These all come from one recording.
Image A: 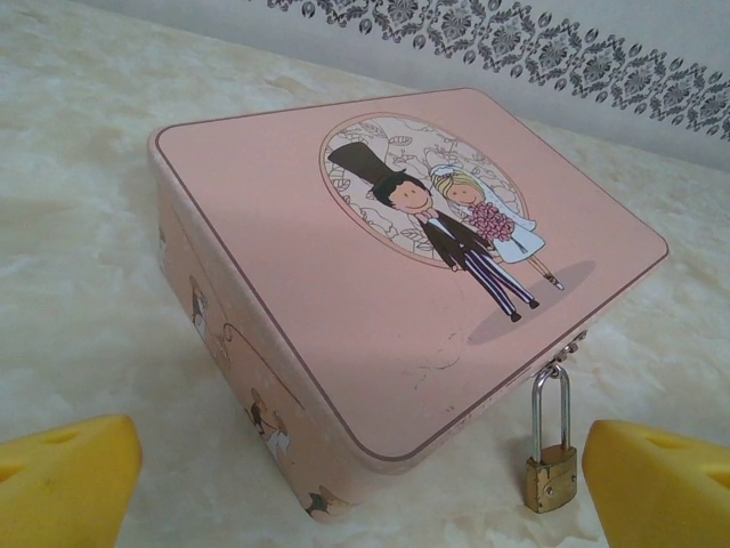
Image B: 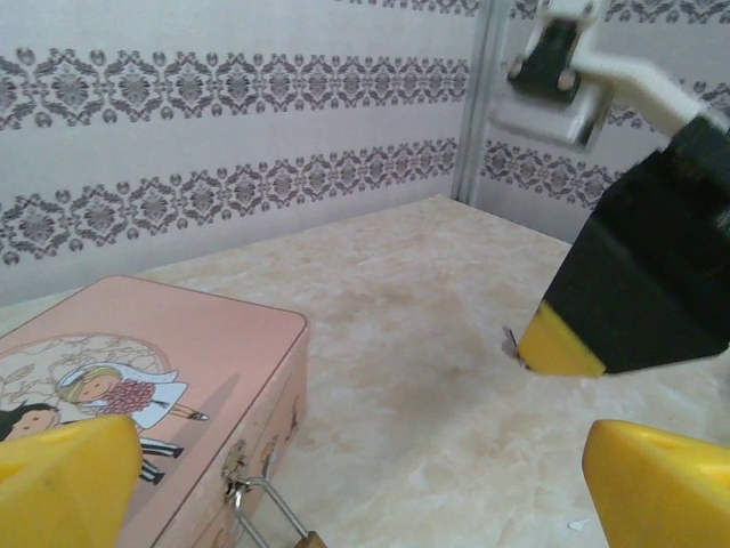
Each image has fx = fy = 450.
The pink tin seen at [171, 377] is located 199 mm from the end effector's fingertips.
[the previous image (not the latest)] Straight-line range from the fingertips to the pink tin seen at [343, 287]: 86 mm.
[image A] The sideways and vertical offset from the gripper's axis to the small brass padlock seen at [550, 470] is 93 mm right and 110 mm down.
